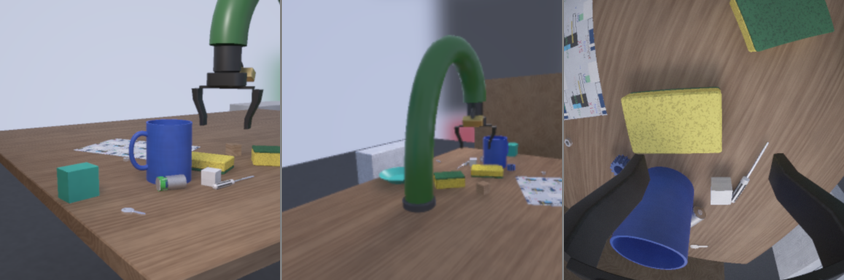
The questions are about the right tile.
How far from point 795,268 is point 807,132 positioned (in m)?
1.354

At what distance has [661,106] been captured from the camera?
0.170 meters

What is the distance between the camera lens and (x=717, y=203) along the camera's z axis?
232mm

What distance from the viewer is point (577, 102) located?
19.7cm

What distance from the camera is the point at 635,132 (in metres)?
0.186

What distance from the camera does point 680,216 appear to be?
0.185 metres

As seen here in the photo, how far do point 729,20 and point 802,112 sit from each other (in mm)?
142

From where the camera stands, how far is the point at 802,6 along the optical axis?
106 mm

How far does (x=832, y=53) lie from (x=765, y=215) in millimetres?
285

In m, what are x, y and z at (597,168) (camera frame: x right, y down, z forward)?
(-0.178, 0.051, 0.251)

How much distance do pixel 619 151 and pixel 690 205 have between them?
0.414ft

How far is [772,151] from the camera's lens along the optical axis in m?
0.222

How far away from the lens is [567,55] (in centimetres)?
16.4

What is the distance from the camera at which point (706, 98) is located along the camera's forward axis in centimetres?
16.5

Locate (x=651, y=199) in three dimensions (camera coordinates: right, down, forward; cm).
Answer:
(-5.9, 6.8, 18.4)

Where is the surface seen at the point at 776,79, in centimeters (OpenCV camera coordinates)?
(8.2, -6.8, 17.7)
